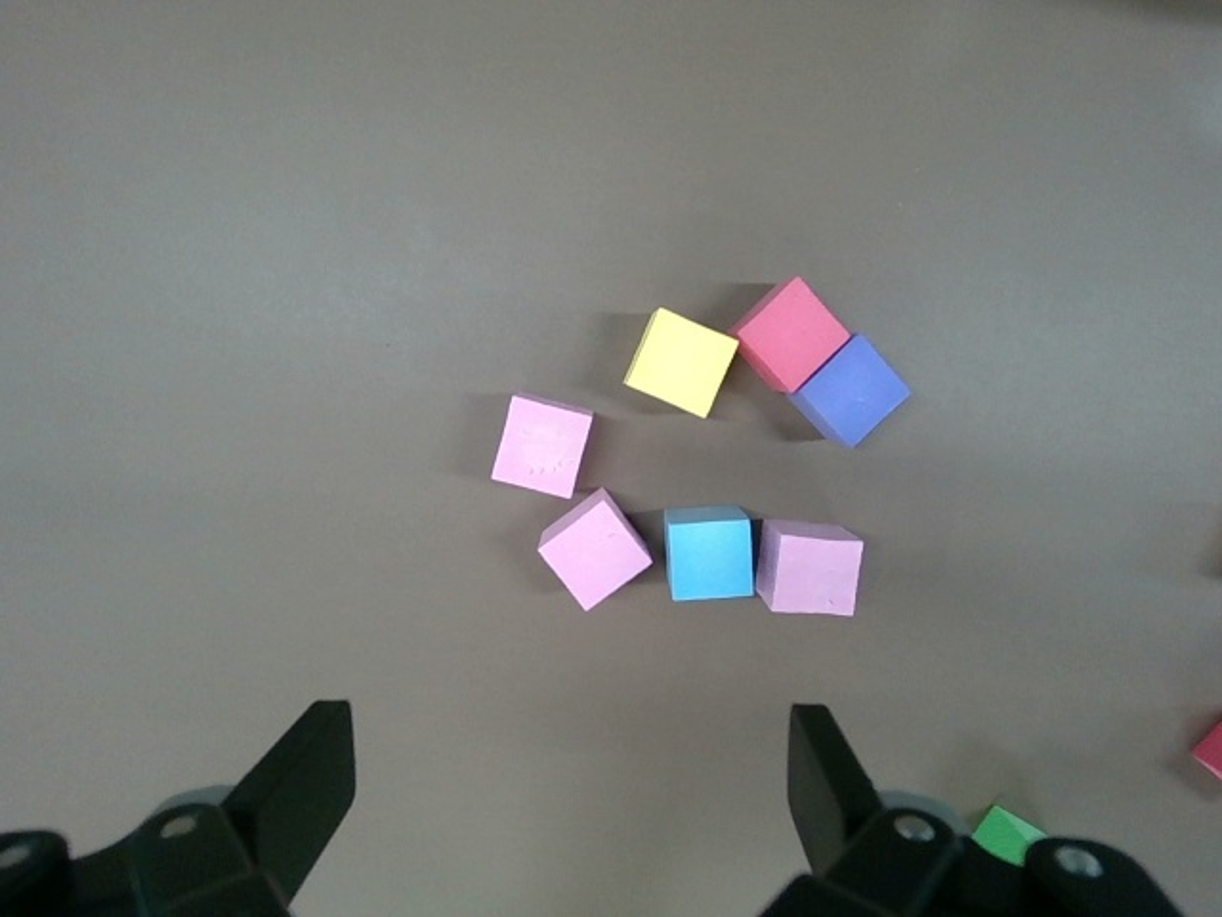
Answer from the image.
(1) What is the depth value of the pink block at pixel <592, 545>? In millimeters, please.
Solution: The z-distance from the camera to the pink block at pixel <592, 545> is 549 millimeters.
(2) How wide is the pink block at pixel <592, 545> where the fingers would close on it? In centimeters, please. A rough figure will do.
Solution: From the image, the width of the pink block at pixel <592, 545> is estimated at 7 centimeters.
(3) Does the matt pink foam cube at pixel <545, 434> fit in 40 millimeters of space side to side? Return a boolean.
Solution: false
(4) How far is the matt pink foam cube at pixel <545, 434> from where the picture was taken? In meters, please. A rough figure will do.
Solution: The matt pink foam cube at pixel <545, 434> has a depth from the camera of 0.54 meters.
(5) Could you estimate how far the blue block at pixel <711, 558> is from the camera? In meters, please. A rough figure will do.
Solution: From where the picture was taken, the blue block at pixel <711, 558> is about 0.55 meters away.
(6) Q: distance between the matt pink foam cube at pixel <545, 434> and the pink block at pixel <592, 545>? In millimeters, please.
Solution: Measured point to point, the matt pink foam cube at pixel <545, 434> and the pink block at pixel <592, 545> are 89 millimeters apart.
